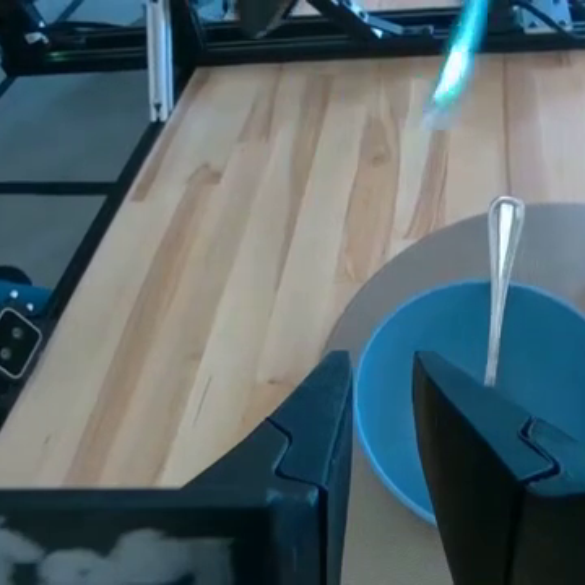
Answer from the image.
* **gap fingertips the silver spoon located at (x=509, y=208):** 244 mm
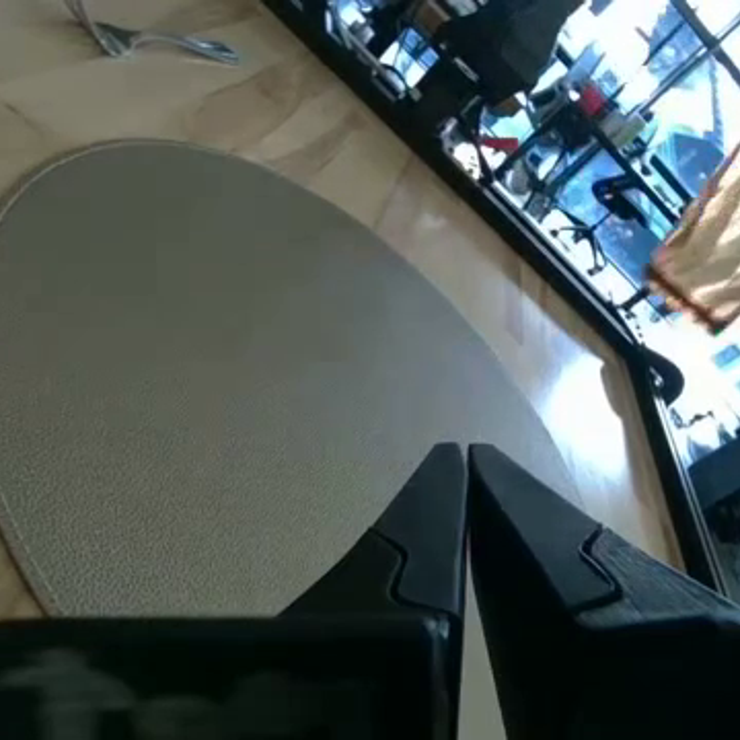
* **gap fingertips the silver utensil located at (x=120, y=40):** 407 mm
